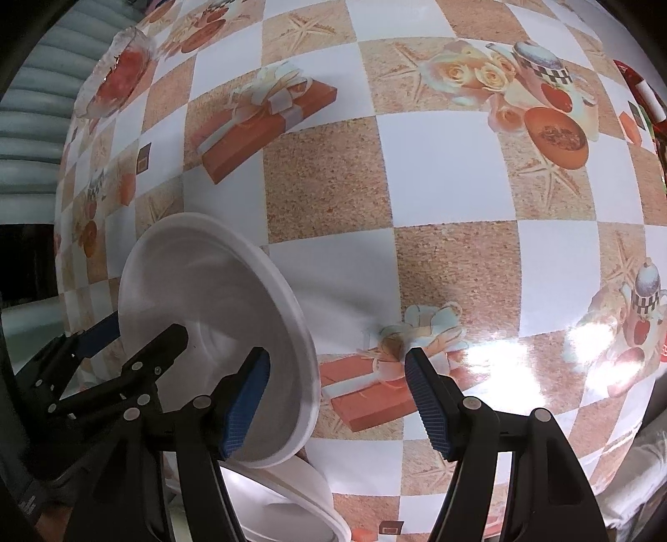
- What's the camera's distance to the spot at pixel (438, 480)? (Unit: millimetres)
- 127 mm
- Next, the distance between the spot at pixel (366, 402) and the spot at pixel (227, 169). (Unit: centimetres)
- 15.7 cm
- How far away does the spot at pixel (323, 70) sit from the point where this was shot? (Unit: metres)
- 0.113 m
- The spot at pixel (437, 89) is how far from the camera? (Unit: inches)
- 4.0 in
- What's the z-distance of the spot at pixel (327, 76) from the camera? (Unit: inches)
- 4.4 in
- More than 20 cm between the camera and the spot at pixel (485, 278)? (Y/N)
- N
